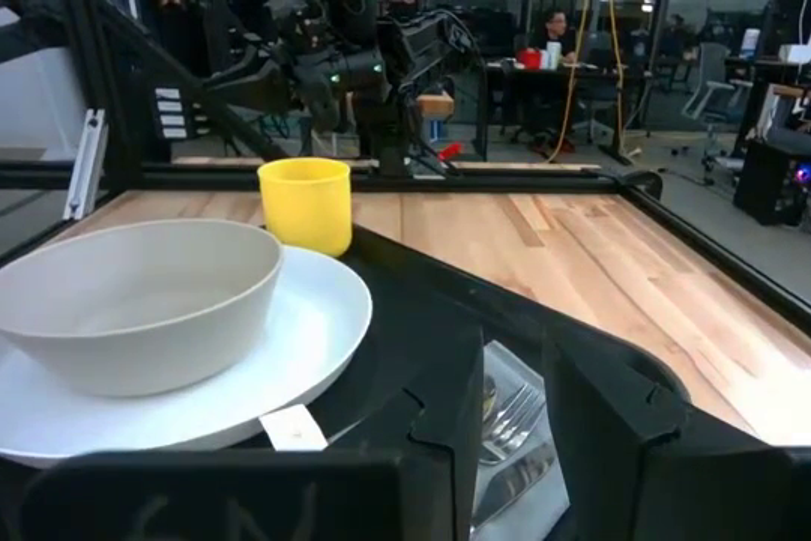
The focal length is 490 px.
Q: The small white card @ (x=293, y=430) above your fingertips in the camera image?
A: no
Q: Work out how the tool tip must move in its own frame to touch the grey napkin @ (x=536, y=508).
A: right 1.9 centimetres / down 14.4 centimetres / forward 9.3 centimetres
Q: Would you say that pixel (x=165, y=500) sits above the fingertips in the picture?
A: no
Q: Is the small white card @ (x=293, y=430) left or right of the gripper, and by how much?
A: left 11.4 centimetres
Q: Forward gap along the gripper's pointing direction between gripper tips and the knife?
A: 11.6 centimetres
